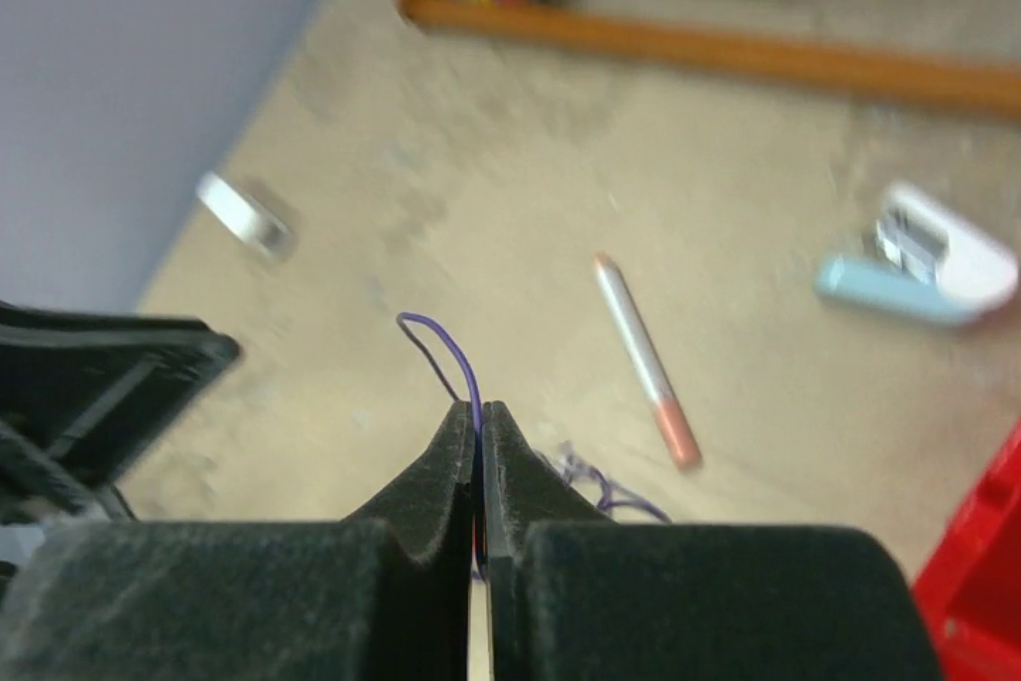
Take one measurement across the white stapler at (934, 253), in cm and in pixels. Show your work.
Real size: about 4.5 cm
Endpoints: (897, 312), (959, 216)
Apparent size = sqrt((959 - 897)^2 + (312 - 216)^2) = 114 px
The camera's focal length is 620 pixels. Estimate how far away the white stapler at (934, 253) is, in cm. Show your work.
Depth = focal length * real size / apparent size = 620 * 4.5 / 114 = 24.5 cm
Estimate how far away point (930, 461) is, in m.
0.248
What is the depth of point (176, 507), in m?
0.482
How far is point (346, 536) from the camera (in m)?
0.034
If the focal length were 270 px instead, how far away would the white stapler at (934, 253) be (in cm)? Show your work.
Depth = focal length * real size / apparent size = 270 * 4.5 / 114 = 10.7 cm
